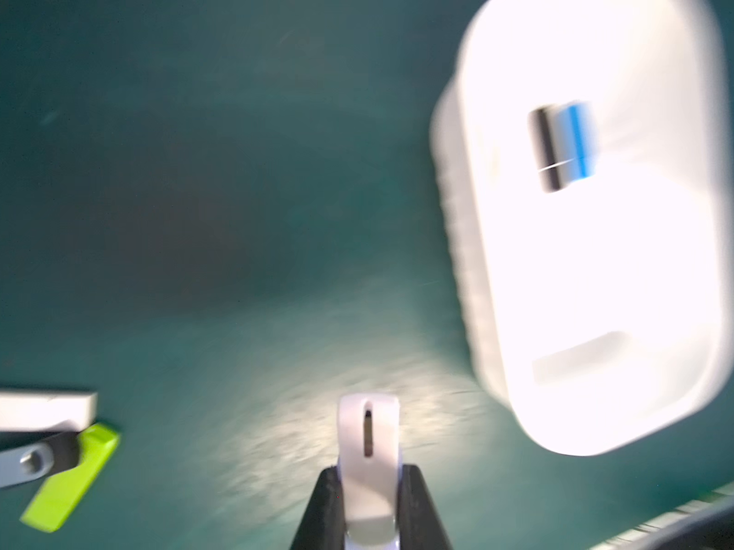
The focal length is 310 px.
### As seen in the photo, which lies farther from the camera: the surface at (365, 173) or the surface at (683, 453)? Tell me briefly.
The farther one is the surface at (683, 453).

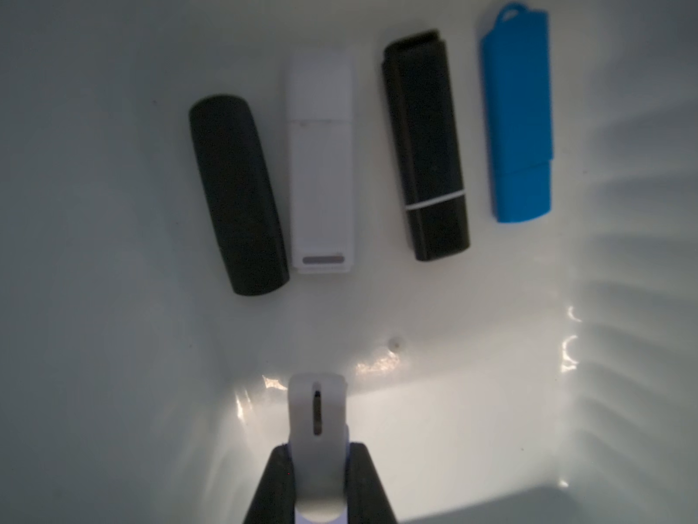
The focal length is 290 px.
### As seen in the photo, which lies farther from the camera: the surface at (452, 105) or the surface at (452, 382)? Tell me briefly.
The farther one is the surface at (452, 382).

